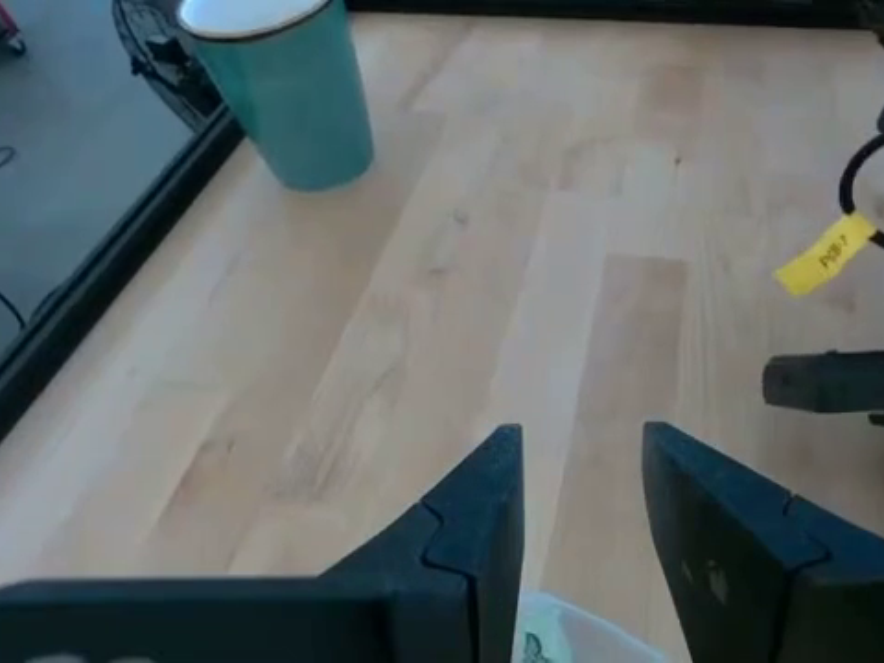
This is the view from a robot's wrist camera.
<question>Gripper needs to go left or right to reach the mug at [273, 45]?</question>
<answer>From what I can see, left.</answer>
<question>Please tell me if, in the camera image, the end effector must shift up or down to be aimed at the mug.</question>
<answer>Head up to aim at the mug.</answer>
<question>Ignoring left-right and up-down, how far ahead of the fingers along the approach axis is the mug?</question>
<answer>261 mm or so.</answer>
